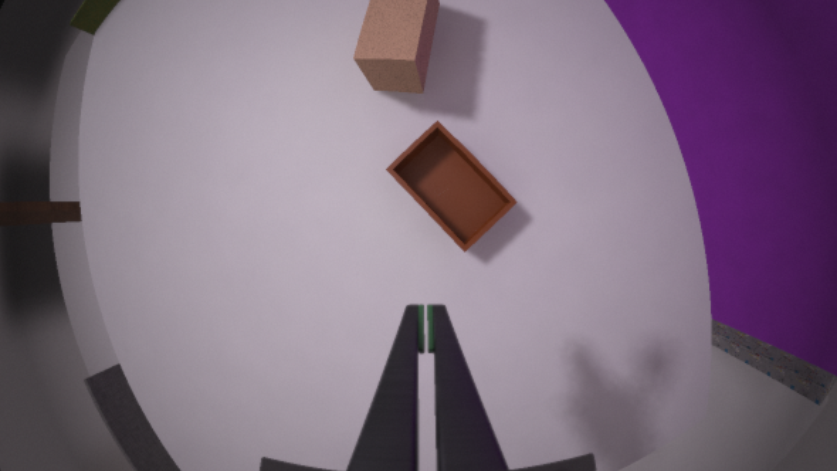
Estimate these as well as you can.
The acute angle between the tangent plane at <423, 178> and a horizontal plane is 0 deg.
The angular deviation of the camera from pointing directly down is 7 deg.
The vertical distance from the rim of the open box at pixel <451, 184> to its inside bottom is 2.7 cm.
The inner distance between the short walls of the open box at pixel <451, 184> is 9.1 cm.
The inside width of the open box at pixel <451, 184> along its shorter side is 5.4 cm.
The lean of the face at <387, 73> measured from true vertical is 0 deg.
